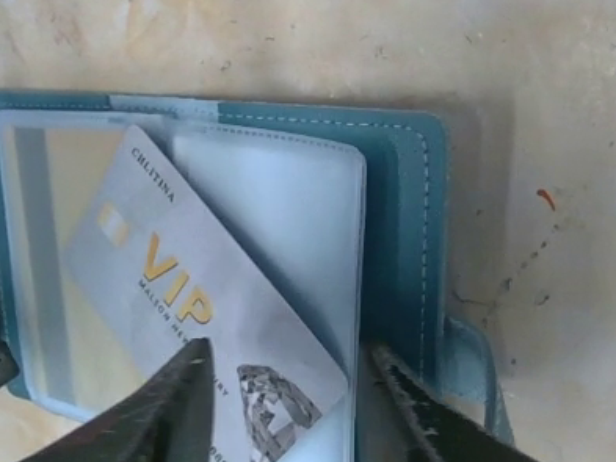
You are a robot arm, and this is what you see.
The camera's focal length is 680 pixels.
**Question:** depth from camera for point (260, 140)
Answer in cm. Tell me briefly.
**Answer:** Along the camera's viewing axis, point (260, 140) is 15 cm out.

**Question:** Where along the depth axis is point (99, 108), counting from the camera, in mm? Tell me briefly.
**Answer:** The distance between the lens and point (99, 108) is 185 mm.

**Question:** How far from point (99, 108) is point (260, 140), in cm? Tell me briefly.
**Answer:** In the real scene, point (260, 140) and point (99, 108) are separated by 6 cm, point to point.

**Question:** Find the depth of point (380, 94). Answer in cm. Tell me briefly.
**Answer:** Point (380, 94) has a depth from the camera of 15 cm.

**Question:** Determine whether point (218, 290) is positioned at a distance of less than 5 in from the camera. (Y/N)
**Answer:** N.

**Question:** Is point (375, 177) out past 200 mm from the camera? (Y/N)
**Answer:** N.

